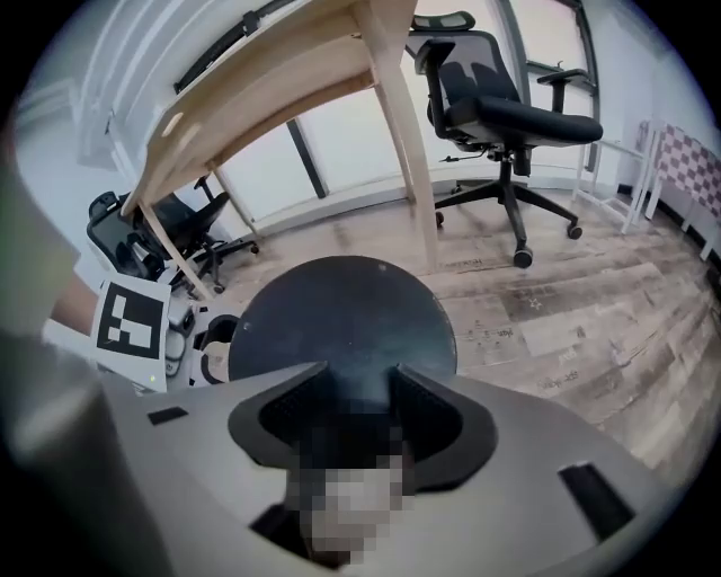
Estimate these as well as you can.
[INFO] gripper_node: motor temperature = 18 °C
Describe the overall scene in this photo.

This is a fisheye view of a bright indoor room with a desk, black office chairs and large windows along the wall. A round dark surface sits in front of the gripper, whose jaws are at the bottom of the view. A card with a black and white marker is on the left, and a white rack with a cloth hanging on it stands at the far right.

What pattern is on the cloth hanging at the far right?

It has a checkered pattern of reddish and white squares.

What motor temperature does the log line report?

18 °C

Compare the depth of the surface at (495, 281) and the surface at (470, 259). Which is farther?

surface at (470, 259)

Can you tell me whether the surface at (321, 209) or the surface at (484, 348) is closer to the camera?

surface at (484, 348)

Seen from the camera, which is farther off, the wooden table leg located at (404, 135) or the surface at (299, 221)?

surface at (299, 221)

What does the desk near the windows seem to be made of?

The desk seems to be made of light-coloured wood.

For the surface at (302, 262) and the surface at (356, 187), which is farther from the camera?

surface at (356, 187)

